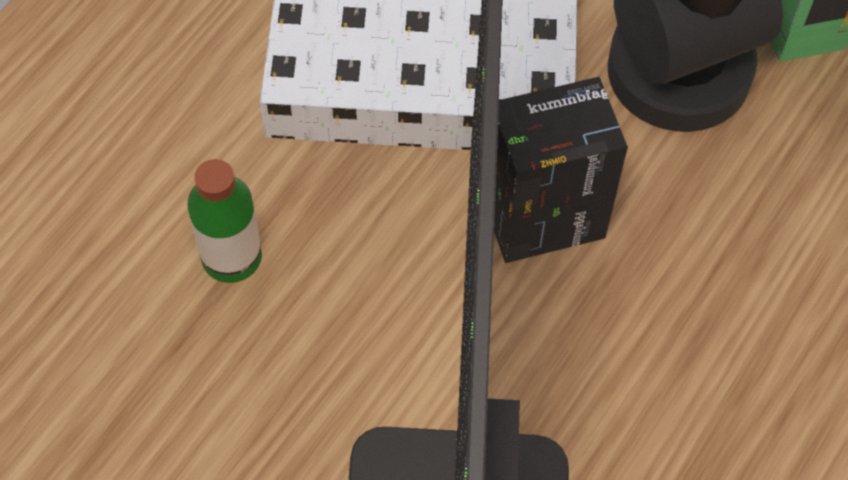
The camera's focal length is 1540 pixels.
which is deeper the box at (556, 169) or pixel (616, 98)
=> Pixel (616, 98) is deeper.
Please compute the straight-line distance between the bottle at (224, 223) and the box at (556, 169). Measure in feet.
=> I get 0.8 ft.
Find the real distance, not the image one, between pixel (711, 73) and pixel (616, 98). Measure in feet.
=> The distance is about 0.3 ft.
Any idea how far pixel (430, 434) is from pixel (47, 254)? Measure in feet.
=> That's roughly 1.2 ft.
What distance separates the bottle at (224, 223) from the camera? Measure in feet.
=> The camera is 3.9 ft from the bottle at (224, 223).
